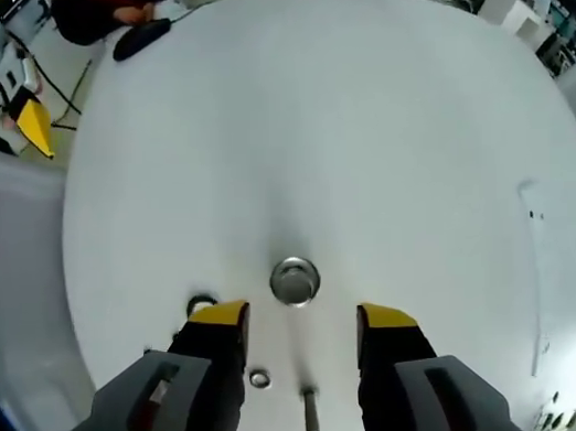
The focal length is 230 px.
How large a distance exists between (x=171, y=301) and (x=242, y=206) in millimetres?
107

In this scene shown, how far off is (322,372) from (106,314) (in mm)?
222

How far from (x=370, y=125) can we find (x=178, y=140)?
0.194m

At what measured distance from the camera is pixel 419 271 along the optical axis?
17.8 cm

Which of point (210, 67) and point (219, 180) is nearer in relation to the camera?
point (219, 180)

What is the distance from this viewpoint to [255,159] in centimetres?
20.3

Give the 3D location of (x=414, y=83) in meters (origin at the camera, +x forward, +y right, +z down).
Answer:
(0.221, 0.153, -0.159)

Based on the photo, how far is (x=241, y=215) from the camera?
0.193 metres

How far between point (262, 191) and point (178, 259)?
3.76 inches

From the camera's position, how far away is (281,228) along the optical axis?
0.190 m

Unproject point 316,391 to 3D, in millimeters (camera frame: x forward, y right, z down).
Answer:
(159, 23, 153)

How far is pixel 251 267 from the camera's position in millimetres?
184

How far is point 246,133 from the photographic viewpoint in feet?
0.686

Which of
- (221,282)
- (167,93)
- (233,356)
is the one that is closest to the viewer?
(233,356)

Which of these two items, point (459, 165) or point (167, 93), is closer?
point (459, 165)

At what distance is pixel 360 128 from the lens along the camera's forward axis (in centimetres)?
20.7

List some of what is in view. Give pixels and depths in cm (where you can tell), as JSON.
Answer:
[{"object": "large upright bolt", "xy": [294, 281], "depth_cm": 11.8}, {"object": "small upright bolt", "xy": [310, 413]}]

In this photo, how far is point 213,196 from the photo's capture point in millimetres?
197
